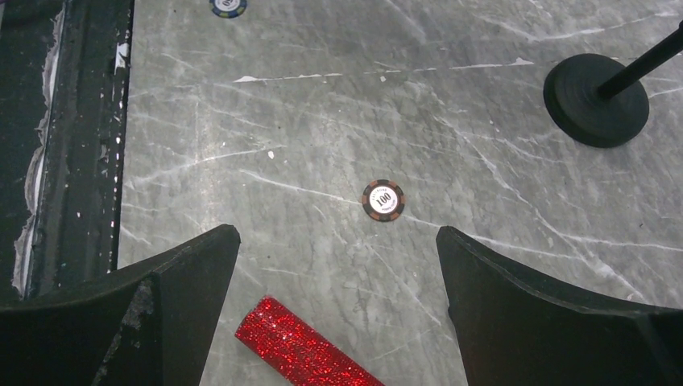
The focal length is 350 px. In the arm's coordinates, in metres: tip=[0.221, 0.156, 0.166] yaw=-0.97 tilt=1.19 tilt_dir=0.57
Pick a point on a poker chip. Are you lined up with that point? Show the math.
Poker chip: pixel (382, 200)
Going straight down, the gripper lands at: (325, 272)
Error right in the image ~ 0.051 m
Error up in the image ~ 0.066 m
Image right, in the arm's axes = (cos(yaw), sin(yaw)) = (cos(-0.97), sin(-0.97)) = (0.565, -0.825)
Image up, in the arm's axes = (-sin(yaw), cos(yaw)) = (0.825, 0.565)
Move = error right * image right + error up * image up = 0.051 * (0.565, -0.825) + 0.066 * (0.825, 0.565) = (0.083, -0.005) m
Goal = tip + move = (0.221, 0.156) + (0.083, -0.005) = (0.304, 0.151) m
Distance to move = sqrt(0.083**2 + (-0.005)**2) = 0.083 m
Lined up (within 0.02 m)? 0.083 >= 0.02, so no
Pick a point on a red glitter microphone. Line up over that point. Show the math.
Red glitter microphone: pixel (274, 333)
Going straight down, the gripper lands at: (325, 272)
Error right in the image ~ -0.036 m
Error up in the image ~ -0.048 m
Image right, in the arm's axes = (cos(yaw), sin(yaw)) = (cos(-0.97), sin(-0.97)) = (0.565, -0.825)
Image up, in the arm's axes = (-sin(yaw), cos(yaw)) = (0.825, 0.565)
Move = error right * image right + error up * image up = -0.036 * (0.565, -0.825) + (-0.048) * (0.825, 0.565) = (-0.060, 0.003) m
Goal = tip + move = (0.221, 0.156) + (-0.060, 0.003) = (0.161, 0.159) m
Distance to move = sqrt((-0.060)**2 + 0.003**2) = 0.060 m
Already lined up (within 0.02 m)? 0.060 >= 0.02, so no
